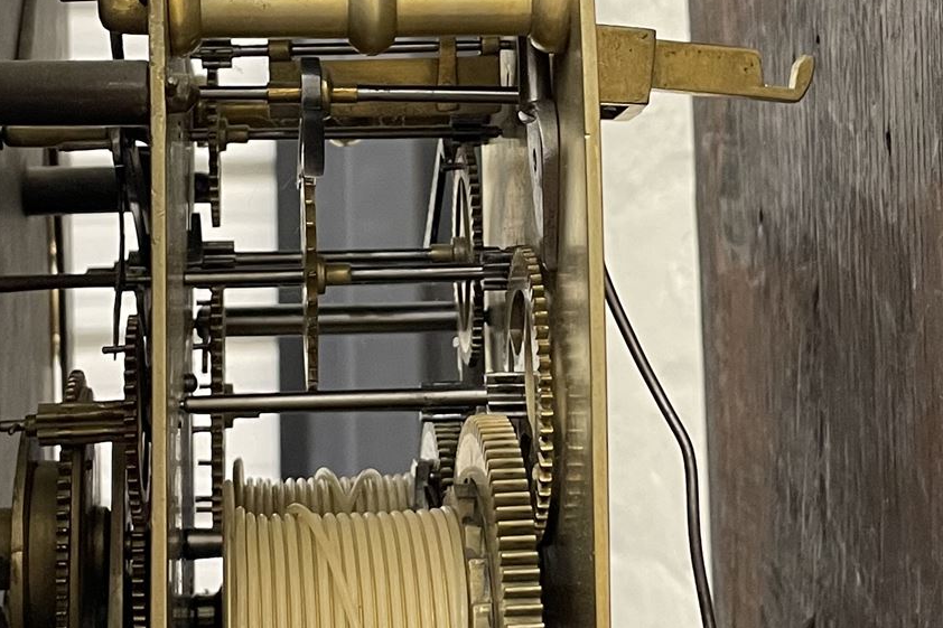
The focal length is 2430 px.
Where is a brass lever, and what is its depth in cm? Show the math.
Pixel: (685, 71)
Opposite edges: (596, 59), (811, 82)
Size in the image = sqrt((811 - 596)^2 + (82 - 59)^2) = 216 px
Physical size: about 3.2 cm
Depth = focal length * physical size / size in the image = 2430 * 3.2 / 216 = 36.0 cm
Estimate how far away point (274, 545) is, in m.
0.363
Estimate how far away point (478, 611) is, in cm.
35.5
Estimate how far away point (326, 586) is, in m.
0.357
